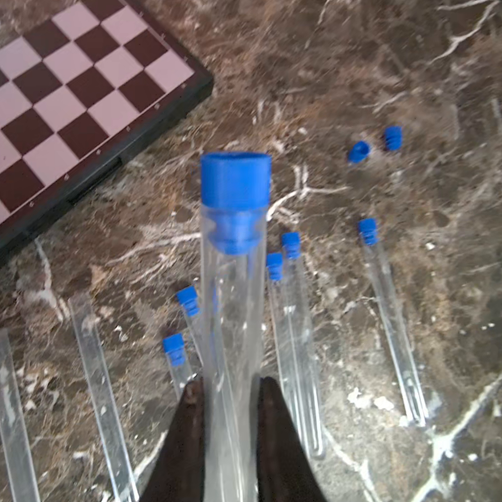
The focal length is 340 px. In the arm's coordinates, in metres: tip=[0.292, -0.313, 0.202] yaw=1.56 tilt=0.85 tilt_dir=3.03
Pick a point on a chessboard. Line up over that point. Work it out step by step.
Chessboard: at (19, 128)
Spot straight below the gripper: (224, 393)
Offset right in the image ≈ -0.153 m
Offset up in the image ≈ 0.168 m
Image right, in the arm's axes = (cos(yaw), sin(yaw)) = (cos(1.56), sin(1.56)) = (0.011, 1.000)
Image up, in the arm's axes = (-sin(yaw), cos(yaw)) = (-1.000, 0.011)
Move = offset right * image right + offset up * image up = -0.153 * (0.011, 1.000) + 0.168 * (-1.000, 0.011) = (-0.170, -0.151) m
Goal = tip + move = (0.292, -0.313) + (-0.170, -0.151) = (0.122, -0.464) m
Distance to move = sqrt((-0.170)^2 + (-0.151)^2) = 0.227 m
Lined up before the move (within 0.02 m)? 0.227 >= 0.02, so no
